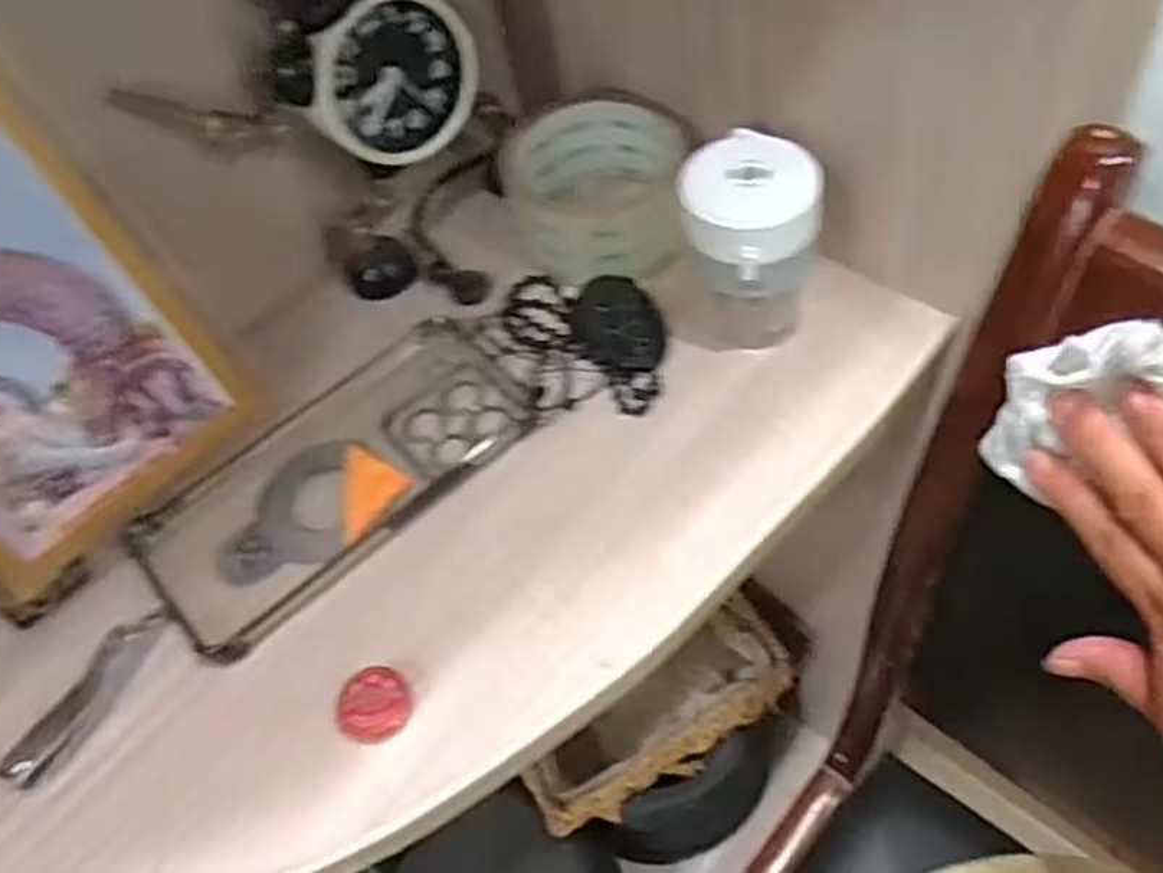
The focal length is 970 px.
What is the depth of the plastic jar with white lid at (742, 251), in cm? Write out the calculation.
Edge pixels: (752, 129), (752, 349)
Real span ≈ 9.7 cm
Span in pixels = 349 − 129 = 220 px
Depth = focal length × real span ÷ span in pixels = 970 × 9.7 ÷ 220 = 42.8 cm
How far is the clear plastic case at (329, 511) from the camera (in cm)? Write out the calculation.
Edge pixels: (171, 616), (528, 369)
Real span ≈ 18.9 cm
Span in pixels = √((528 − 171)² + (616 − 369)²) = 434 px
Depth = focal length × real span ÷ span in pixels = 970 × 18.9 ÷ 434 = 42.2 cm
